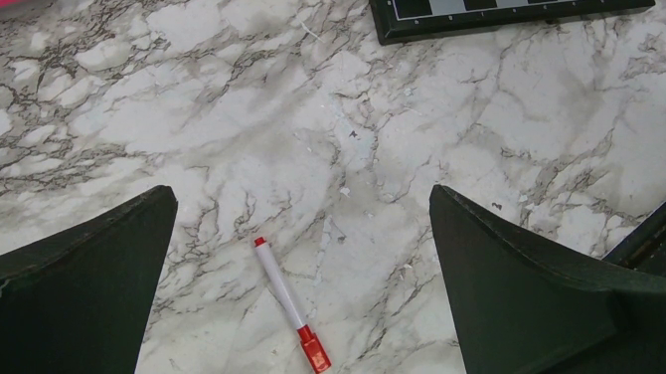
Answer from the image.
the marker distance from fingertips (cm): 20.3
